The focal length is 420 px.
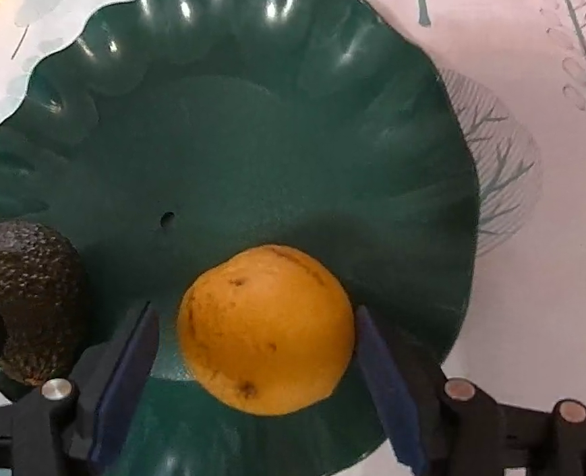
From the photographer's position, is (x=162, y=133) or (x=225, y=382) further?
(x=162, y=133)

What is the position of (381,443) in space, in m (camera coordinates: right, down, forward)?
(0.029, 0.067, 0.120)

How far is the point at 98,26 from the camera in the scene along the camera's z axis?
180mm

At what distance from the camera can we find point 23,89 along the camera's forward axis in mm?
221

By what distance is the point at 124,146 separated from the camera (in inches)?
7.24

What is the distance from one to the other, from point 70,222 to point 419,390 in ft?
0.58

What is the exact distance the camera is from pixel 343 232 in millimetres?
154

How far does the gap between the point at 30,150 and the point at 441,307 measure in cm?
21.2

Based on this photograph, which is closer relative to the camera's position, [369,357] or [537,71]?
[369,357]

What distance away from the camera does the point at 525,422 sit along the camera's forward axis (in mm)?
73

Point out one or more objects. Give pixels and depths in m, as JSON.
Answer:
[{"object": "dark green scalloped plate", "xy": [242, 73], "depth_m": 0.176}, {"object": "orange", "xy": [266, 330], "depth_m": 0.108}, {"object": "dark avocado", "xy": [26, 296], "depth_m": 0.129}]

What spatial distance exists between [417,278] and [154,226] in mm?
111

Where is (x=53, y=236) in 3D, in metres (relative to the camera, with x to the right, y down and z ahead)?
(-0.098, 0.001, 0.149)

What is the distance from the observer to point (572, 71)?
150 mm

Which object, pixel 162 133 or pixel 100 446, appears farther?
pixel 162 133

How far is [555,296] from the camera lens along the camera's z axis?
13.9 centimetres

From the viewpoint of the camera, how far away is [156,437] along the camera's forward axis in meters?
0.15

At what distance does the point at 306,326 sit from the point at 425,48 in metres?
0.14
